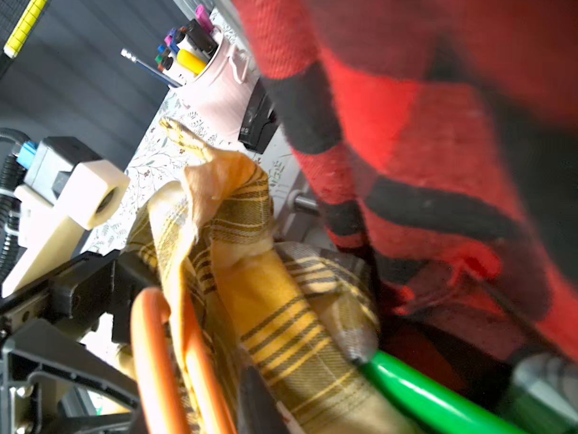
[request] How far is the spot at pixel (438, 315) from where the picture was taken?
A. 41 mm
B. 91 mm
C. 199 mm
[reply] C.
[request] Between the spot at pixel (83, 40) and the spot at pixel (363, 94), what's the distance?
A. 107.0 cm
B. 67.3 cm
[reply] B.
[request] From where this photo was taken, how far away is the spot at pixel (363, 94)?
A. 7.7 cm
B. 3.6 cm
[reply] A.
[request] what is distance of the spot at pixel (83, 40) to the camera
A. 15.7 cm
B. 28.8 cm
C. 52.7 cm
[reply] C.
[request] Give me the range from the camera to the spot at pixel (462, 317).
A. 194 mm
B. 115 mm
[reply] A.
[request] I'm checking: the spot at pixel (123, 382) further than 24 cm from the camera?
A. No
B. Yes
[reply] A.
